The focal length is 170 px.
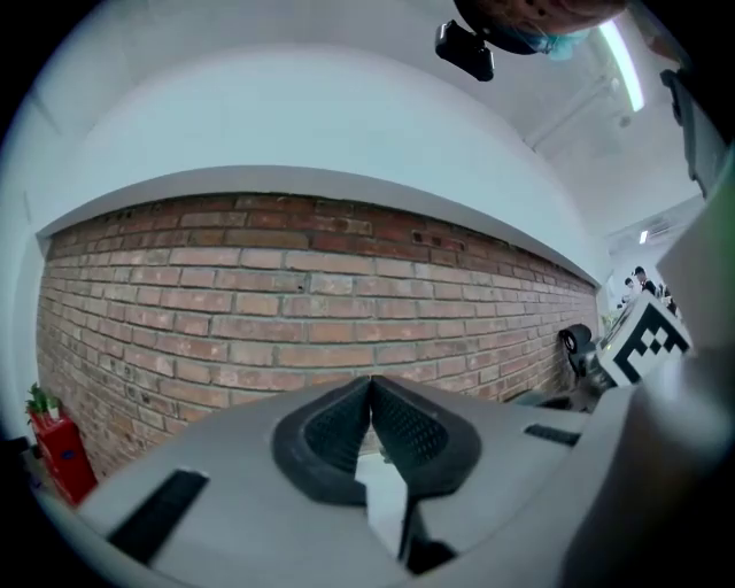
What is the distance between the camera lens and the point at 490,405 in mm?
63

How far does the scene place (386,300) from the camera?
0.455 meters

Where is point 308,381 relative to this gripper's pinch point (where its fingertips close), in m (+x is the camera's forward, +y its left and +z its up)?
(0.254, 0.146, -0.152)

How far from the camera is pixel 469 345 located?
49.9 centimetres

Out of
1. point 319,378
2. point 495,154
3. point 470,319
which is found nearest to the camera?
point 319,378

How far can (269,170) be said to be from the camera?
1.007 feet

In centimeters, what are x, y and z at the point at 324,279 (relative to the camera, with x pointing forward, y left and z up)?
(42.2, 10.9, 3.4)

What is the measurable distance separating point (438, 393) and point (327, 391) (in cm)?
6.1

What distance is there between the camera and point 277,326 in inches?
14.59

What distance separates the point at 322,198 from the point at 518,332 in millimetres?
893

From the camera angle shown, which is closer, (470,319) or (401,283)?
(401,283)

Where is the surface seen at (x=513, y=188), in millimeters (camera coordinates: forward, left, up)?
(570, -653, 470)

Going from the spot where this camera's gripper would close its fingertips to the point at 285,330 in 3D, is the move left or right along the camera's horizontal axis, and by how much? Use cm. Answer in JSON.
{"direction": "left", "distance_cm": 20.0}

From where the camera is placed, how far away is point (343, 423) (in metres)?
0.079

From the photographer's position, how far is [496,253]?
62.7 cm

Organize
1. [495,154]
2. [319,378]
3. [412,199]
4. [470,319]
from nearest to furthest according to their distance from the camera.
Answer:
1. [319,378]
2. [412,199]
3. [470,319]
4. [495,154]

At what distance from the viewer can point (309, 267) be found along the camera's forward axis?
41.7cm

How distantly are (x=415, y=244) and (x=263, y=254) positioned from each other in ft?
1.407

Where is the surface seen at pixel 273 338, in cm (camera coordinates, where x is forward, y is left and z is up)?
(36.3, 21.6, -10.3)

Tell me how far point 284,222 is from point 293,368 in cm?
37.2

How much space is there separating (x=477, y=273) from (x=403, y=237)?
1.018 feet

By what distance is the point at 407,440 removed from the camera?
0.072 m

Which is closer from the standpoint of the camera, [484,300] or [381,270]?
[381,270]

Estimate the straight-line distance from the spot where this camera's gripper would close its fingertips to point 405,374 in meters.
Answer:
0.368

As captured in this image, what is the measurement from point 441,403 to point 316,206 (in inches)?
20.43

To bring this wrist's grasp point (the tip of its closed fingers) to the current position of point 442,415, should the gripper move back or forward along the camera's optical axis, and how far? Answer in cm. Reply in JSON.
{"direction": "back", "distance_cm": 4.8}
